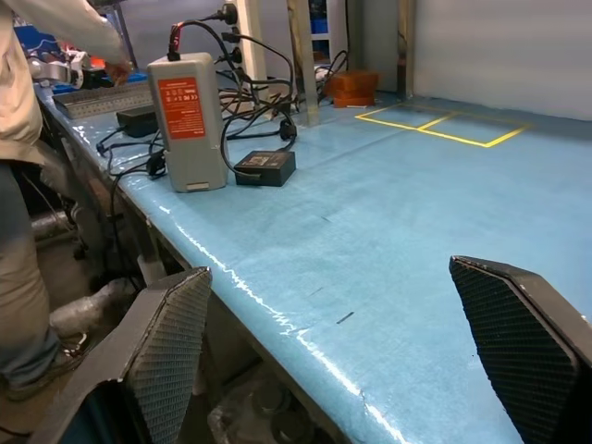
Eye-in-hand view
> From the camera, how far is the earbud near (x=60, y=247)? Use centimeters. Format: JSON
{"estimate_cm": null}
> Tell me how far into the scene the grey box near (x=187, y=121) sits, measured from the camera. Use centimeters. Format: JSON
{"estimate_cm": 53.7}
